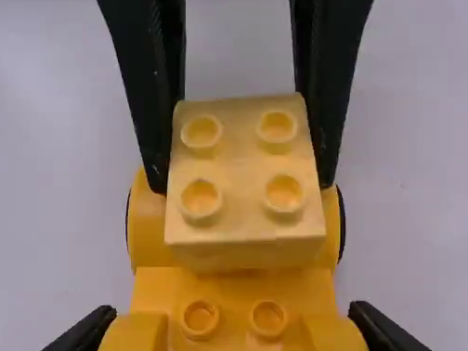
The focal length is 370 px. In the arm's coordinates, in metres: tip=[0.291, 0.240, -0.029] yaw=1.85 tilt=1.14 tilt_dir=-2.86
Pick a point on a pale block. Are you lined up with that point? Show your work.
Pale block: at (242, 173)
Going straight down, the gripper lands at: (235, 324)
Error right in the picture ≈ 0.002 m
Error up in the picture ≈ 0.023 m
Picture right, in the arm's axes = (cos(yaw), sin(yaw)) = (cos(1.85), sin(1.85)) = (-0.276, 0.961)
Picture up, in the arm's axes = (-sin(yaw), cos(yaw)) = (-0.961, -0.276)
Move = error right × picture right + error up × picture up = 0.002 × (-0.276, 0.961) + 0.023 × (-0.961, -0.276) = (-0.023, -0.004) m
New position = tip + move = (0.291, 0.240) + (-0.023, -0.004) = (0.268, 0.236) m
Distance to move = √((-0.023)² + (-0.004)²) = 0.023 m
Lined up (within 0.02 m)? 0.023 ≥ 0.02, so no
